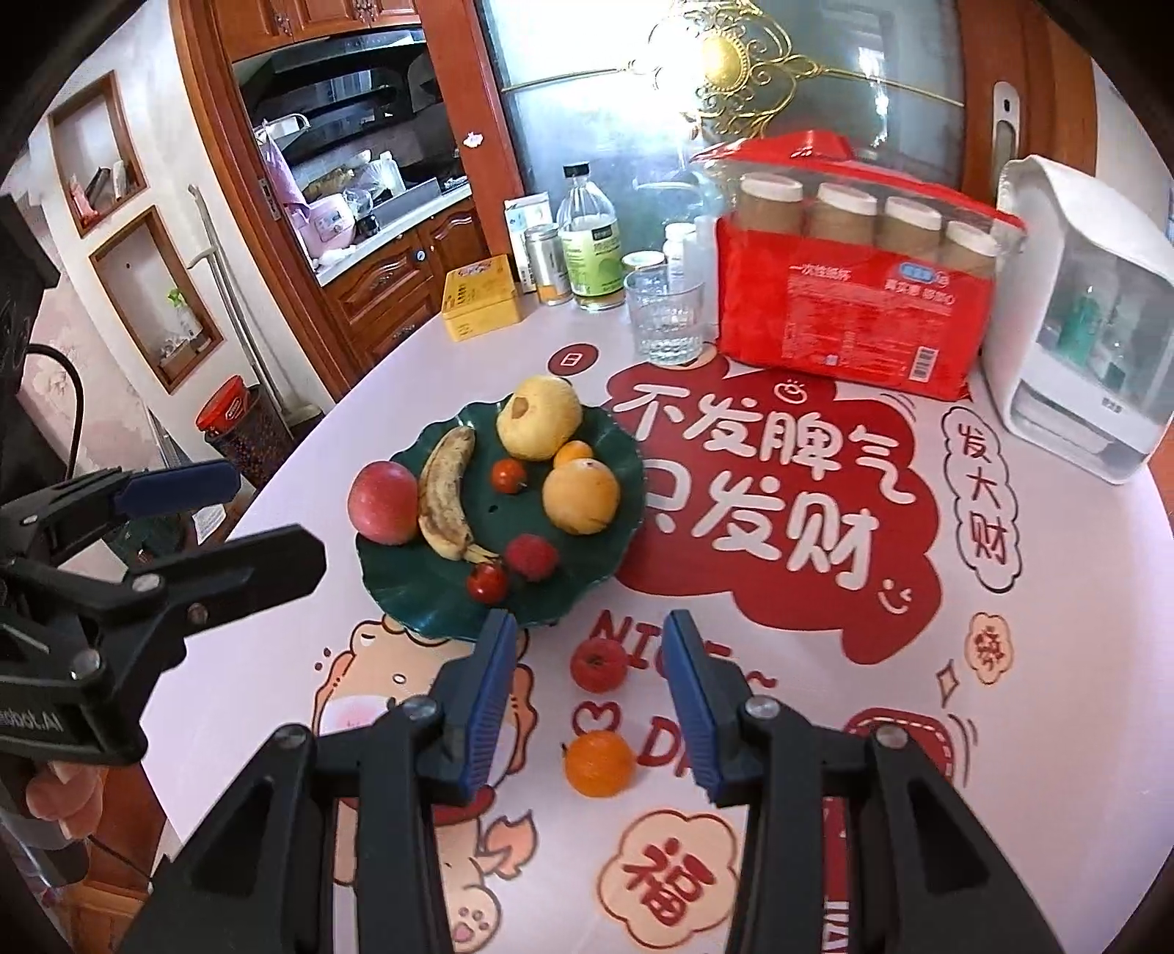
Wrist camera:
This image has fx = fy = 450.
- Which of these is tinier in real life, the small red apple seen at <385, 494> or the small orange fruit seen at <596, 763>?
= small orange fruit
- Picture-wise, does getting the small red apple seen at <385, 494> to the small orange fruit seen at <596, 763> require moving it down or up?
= down
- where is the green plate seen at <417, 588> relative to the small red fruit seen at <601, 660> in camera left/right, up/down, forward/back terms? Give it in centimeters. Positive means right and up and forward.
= (-13.7, 2.8, 6.9)
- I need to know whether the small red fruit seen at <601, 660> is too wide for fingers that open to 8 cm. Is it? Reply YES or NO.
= NO.
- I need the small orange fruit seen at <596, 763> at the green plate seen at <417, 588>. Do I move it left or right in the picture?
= left
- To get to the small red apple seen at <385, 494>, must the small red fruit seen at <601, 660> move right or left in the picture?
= left
